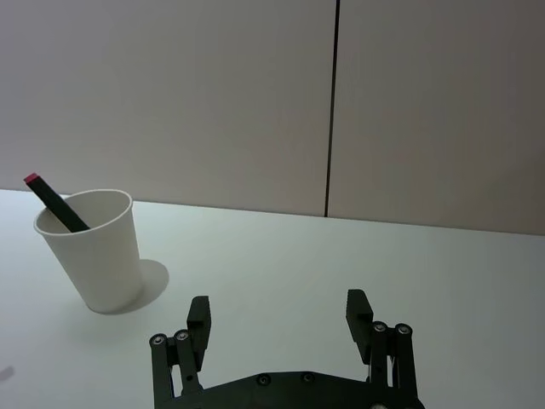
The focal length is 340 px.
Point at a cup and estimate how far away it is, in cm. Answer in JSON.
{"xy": [99, 257], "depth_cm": 31.9}
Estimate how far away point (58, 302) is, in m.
0.379
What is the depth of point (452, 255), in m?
0.432
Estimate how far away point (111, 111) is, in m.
0.494
